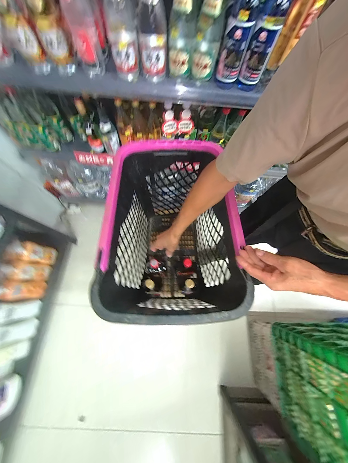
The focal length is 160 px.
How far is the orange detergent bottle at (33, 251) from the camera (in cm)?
88.7
